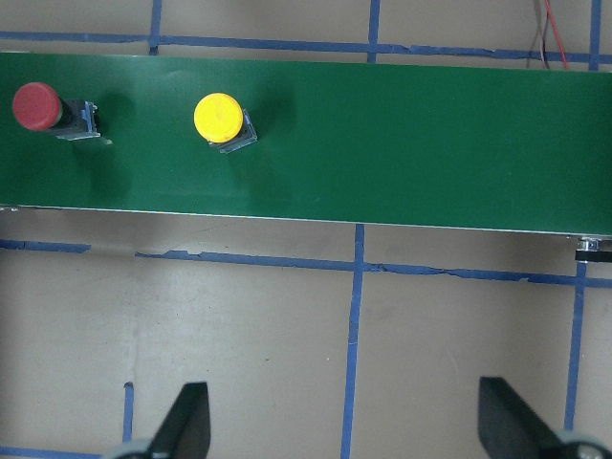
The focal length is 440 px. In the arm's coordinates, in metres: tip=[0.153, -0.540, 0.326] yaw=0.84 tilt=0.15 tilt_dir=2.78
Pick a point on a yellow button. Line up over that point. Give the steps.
Yellow button: at (217, 115)
Spot straight below the gripper: (337, 297)
Offset right in the picture ≈ -0.096 m
Offset up in the picture ≈ 0.164 m
Picture right, in the arm's axes = (cos(yaw), sin(yaw)) = (cos(0.84), sin(0.84)) = (0.667, 0.745)
Picture up, in the arm's axes = (-sin(yaw), cos(yaw)) = (-0.745, 0.667)
Move = offset right × picture right + offset up × picture up = -0.096 × (0.667, 0.745) + 0.164 × (-0.745, 0.667) = (-0.186, 0.038) m
Target = tip + move = (0.153, -0.540) + (-0.186, 0.038) = (-0.033, -0.502) m
Distance to move = √((-0.186)² + 0.038²) = 0.190 m
Lined up before moving (within 0.02 m)? 0.190 ≥ 0.02, so no
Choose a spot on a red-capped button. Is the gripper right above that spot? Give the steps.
Red-capped button: at (36, 104)
Spot straight below the gripper: (337, 297)
Offset right in the picture ≈ -0.242 m
Offset up in the picture ≈ 0.174 m
Picture right, in the arm's axes = (cos(yaw), sin(yaw)) = (cos(0.84), sin(0.84)) = (0.667, 0.745)
Picture up, in the arm's axes = (-sin(yaw), cos(yaw)) = (-0.745, 0.667)
Move = offset right × picture right + offset up × picture up = -0.242 × (0.667, 0.745) + 0.174 × (-0.745, 0.667) = (-0.291, -0.064) m
Target = tip + move = (0.153, -0.540) + (-0.291, -0.064) = (-0.138, -0.604) m
Distance to move = √((-0.291)² + (-0.064)²) = 0.298 m
Lined up (within 0.02 m)? 0.298 ≥ 0.02, so no
